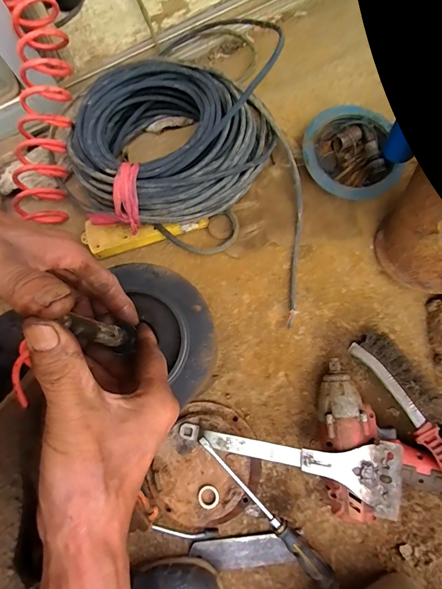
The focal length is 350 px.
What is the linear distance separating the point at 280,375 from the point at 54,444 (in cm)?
36.2

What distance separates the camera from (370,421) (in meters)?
0.435

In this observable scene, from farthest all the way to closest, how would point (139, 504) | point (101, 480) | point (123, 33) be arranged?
point (123, 33) > point (139, 504) > point (101, 480)

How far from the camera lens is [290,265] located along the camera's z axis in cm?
51.9

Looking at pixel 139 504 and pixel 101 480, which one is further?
pixel 139 504

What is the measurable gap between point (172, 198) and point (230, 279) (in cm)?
14.6

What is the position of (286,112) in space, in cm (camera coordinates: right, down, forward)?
(10.9, -30.3, 57.9)

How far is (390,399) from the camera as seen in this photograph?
18.97 inches

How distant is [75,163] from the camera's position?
0.491 metres

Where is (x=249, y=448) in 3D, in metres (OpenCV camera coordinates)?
(0.035, 0.189, 0.424)

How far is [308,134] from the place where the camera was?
20.42 inches

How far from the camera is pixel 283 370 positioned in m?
0.496

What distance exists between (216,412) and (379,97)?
1.887 feet

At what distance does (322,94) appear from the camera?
1.904 ft

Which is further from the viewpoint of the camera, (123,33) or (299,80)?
(123,33)

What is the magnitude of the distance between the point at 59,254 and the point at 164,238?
0.310 metres

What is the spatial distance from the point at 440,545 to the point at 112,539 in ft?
1.528

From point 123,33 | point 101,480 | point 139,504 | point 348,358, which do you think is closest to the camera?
point 101,480

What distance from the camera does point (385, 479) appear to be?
0.401 m

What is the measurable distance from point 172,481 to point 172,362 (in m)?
0.219

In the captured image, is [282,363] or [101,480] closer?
[101,480]

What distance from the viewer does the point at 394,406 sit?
479mm

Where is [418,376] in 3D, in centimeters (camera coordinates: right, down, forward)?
(24.8, 10.4, 43.7)
